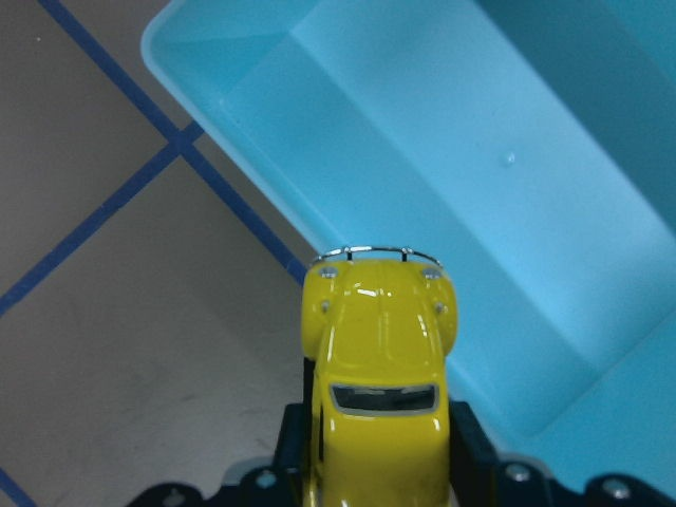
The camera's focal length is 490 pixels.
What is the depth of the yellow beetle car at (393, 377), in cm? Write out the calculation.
Actual span ≈ 3.7 cm
Endpoints: (314, 377), (445, 377)
Span in the image = 445 − 314 = 131 px
Distance from the camera = focal length × actual span ÷ span in the image = 490 × 3.7 ÷ 131 = 13.8 cm
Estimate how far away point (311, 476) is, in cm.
13.5
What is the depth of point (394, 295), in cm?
14.6
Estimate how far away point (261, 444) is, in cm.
32.4
